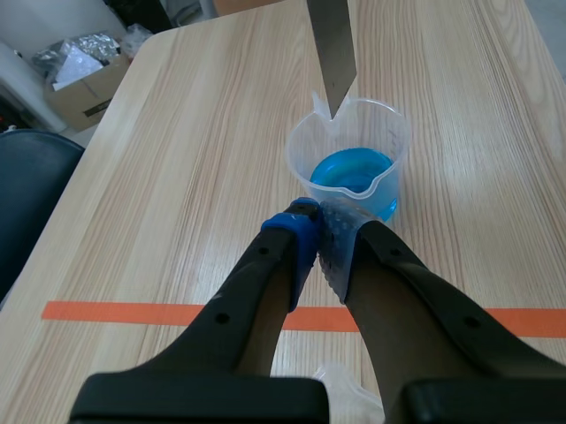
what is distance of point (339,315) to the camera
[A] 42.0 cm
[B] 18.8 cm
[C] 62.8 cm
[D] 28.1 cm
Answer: D
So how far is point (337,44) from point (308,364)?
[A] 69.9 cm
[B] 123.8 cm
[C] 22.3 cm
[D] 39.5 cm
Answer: C
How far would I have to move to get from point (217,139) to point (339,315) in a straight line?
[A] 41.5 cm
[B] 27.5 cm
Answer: B
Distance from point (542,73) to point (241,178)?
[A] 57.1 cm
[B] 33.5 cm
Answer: B
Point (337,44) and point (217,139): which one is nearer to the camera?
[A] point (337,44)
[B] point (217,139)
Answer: A
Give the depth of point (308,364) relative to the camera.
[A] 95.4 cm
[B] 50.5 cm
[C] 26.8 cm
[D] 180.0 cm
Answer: C
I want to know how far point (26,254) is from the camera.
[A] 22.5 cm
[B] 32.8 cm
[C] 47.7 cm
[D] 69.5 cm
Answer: C
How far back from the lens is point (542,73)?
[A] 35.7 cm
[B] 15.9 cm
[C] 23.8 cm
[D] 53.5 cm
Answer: A
